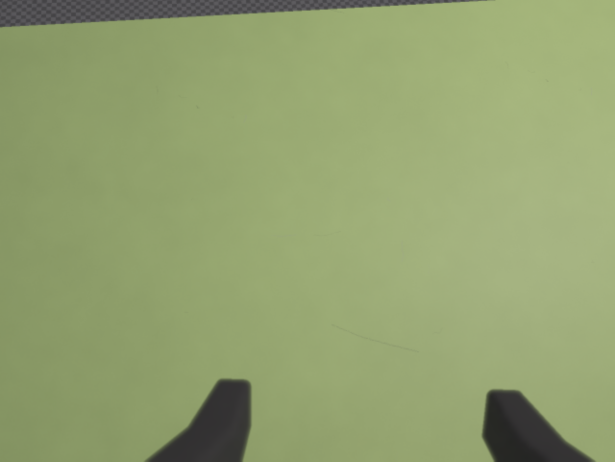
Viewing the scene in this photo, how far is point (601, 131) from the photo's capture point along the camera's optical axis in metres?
0.30

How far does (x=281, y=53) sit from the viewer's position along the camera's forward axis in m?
0.31

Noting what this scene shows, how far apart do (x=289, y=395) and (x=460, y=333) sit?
89 mm

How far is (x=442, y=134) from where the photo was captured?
295 mm

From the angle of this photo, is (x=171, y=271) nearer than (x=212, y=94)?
Yes

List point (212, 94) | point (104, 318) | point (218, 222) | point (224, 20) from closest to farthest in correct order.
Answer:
1. point (104, 318)
2. point (218, 222)
3. point (212, 94)
4. point (224, 20)

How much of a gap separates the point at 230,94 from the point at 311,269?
0.11 m

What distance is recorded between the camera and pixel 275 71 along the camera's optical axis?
0.994 ft

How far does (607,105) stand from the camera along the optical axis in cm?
31.2

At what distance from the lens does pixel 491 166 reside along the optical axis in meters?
0.29

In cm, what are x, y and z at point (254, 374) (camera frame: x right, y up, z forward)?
(-2.5, -6.7, 23.8)

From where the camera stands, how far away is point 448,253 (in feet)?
0.88

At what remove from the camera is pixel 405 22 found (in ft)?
1.06

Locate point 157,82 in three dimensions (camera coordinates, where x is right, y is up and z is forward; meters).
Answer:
(-0.086, 0.085, 0.294)

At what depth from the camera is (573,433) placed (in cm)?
23.8

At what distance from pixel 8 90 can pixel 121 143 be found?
7.3 centimetres

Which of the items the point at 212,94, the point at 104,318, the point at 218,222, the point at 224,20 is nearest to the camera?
the point at 104,318

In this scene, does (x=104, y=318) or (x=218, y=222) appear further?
(x=218, y=222)

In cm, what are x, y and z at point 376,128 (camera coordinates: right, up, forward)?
(3.9, 5.8, 29.3)

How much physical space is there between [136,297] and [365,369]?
114 mm

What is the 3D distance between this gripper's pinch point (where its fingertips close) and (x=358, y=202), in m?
0.18

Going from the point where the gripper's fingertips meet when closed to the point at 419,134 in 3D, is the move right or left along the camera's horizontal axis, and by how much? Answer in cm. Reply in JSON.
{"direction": "right", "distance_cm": 5.2}

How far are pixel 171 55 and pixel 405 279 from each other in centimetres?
18.7

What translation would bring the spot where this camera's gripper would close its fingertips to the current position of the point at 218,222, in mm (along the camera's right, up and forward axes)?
(-58, 40, 164)

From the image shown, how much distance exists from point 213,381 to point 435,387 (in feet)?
0.34

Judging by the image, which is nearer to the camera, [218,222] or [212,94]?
[218,222]
